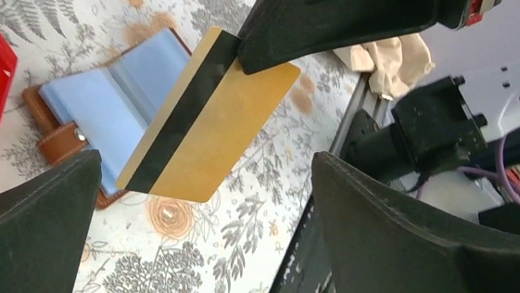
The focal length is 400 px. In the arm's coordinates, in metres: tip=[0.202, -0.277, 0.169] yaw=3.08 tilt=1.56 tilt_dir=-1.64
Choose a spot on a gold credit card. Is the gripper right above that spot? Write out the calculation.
Gold credit card: at (220, 106)
Spot straight below the gripper: (149, 202)
Offset right in the image ≈ 0.007 m
Offset up in the image ≈ 0.028 m
Image right, in the arm's axes = (cos(yaw), sin(yaw)) = (cos(3.08), sin(3.08)) = (-0.998, 0.062)
Image up, in the arm's axes = (-sin(yaw), cos(yaw)) = (-0.062, -0.998)
Move = offset right × image right + offset up × image up = 0.007 × (-0.998, 0.062) + 0.028 × (-0.062, -0.998) = (-0.009, -0.028) m
Target = tip + move = (0.202, -0.277) + (-0.009, -0.028) = (0.193, -0.305) m
Distance to move = √((-0.009)² + (-0.028)²) = 0.029 m
Lined up (within 0.02 m)? 0.029 ≥ 0.02, so no
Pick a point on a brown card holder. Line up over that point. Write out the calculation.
Brown card holder: at (61, 144)
Spot straight below the gripper: (149, 202)
Offset right in the image ≈ -0.027 m
Offset up in the image ≈ 0.073 m
Image right, in the arm's axes = (cos(yaw), sin(yaw)) = (cos(3.08), sin(3.08)) = (-0.998, 0.062)
Image up, in the arm's axes = (-sin(yaw), cos(yaw)) = (-0.062, -0.998)
Move = offset right × image right + offset up × image up = -0.027 × (-0.998, 0.062) + 0.073 × (-0.062, -0.998) = (0.022, -0.075) m
Target = tip + move = (0.202, -0.277) + (0.022, -0.075) = (0.224, -0.352) m
Distance to move = √(0.022² + (-0.075)²) = 0.078 m
Lined up to begin with (within 0.02 m)? 0.078 ≥ 0.02, so no
